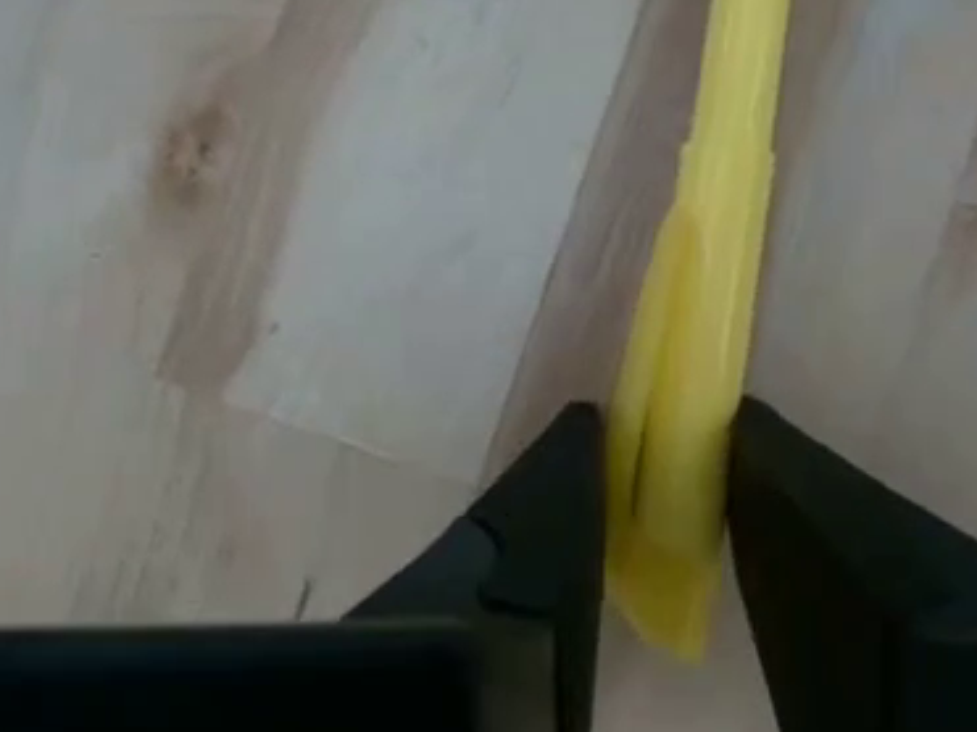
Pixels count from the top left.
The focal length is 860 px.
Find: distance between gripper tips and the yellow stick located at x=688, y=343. The gap is 1.8 centimeters.
